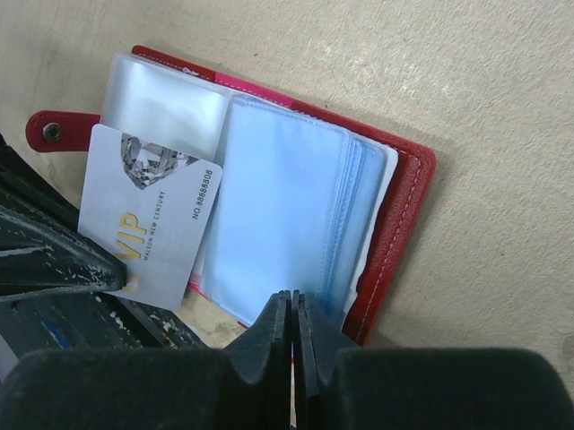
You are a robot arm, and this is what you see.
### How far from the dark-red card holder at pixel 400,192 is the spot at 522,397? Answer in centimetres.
10.3cm

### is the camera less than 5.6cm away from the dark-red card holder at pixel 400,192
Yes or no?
no

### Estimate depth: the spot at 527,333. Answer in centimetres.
11.5cm

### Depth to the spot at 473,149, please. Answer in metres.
0.117m

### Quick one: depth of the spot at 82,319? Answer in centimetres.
26.6cm

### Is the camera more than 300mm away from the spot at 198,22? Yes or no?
no

